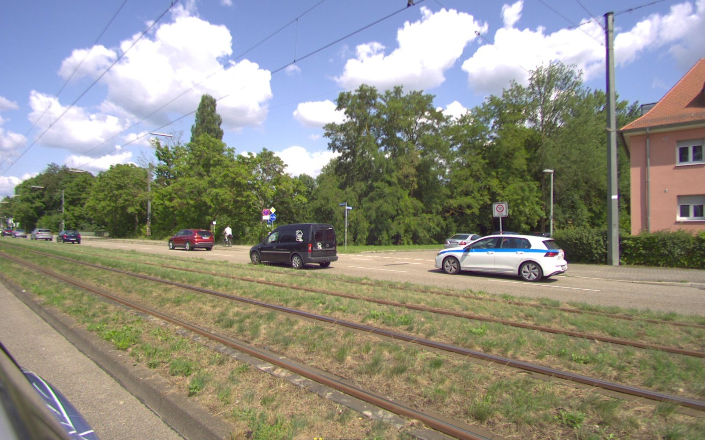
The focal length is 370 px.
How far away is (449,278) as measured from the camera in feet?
37.5

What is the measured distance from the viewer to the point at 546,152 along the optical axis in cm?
3882

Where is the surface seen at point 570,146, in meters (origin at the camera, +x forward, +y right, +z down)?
(40.43, 24.70, -7.73)

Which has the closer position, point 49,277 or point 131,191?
point 49,277

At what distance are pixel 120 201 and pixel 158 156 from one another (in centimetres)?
1082

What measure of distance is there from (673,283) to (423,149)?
28539 millimetres

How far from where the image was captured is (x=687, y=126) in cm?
1906

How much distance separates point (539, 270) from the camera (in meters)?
11.1

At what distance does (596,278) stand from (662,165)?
12.3 metres

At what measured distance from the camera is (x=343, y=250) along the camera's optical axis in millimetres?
13588

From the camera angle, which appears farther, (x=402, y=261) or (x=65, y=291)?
(x=402, y=261)

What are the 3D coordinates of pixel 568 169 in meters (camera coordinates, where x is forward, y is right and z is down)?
(43.46, 26.34, -5.63)

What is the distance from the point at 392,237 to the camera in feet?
131

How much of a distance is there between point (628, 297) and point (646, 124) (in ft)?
54.4

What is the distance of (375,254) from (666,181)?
16349 mm

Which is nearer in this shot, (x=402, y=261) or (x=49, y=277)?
(x=49, y=277)

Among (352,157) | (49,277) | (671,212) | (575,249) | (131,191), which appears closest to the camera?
(49,277)

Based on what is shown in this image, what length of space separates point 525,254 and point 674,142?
49.4 ft

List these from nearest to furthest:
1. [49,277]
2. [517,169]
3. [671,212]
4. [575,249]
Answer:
[49,277] < [575,249] < [671,212] < [517,169]

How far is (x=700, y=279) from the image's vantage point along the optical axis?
36.8 feet

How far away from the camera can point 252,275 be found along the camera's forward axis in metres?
9.82

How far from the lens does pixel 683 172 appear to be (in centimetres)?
1911

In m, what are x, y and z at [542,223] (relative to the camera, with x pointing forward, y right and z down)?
(45.83, 24.49, 0.59)
